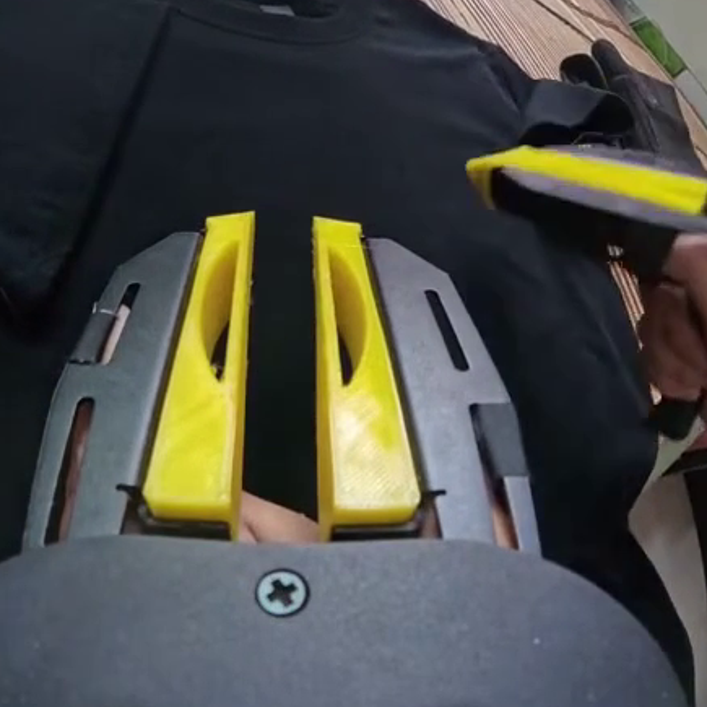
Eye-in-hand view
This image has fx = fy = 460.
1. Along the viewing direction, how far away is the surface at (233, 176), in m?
0.223 m
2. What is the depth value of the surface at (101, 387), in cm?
7.4 cm
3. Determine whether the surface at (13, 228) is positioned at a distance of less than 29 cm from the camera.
Yes
